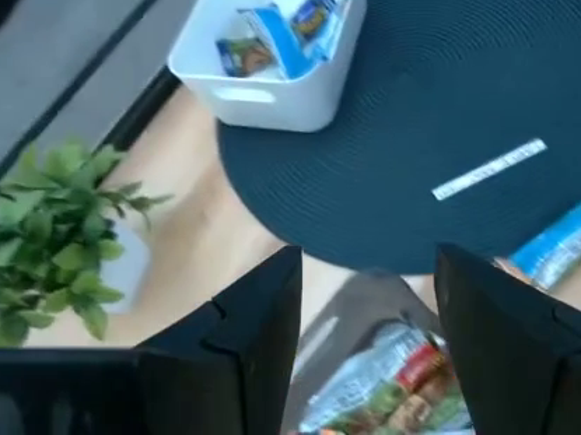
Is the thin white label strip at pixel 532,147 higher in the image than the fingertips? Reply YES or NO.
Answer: YES
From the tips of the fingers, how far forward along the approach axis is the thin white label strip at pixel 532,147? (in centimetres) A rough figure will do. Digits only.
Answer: 26
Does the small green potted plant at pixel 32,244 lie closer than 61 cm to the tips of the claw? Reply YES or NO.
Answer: YES
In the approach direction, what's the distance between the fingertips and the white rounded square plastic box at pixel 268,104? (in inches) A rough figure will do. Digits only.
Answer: 12
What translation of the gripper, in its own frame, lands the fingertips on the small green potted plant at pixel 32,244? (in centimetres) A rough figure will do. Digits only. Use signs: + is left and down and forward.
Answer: (19, 7, 15)
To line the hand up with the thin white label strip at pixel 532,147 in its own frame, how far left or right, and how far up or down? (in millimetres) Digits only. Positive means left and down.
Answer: (-154, 39)
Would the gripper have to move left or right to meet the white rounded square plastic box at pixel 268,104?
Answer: left
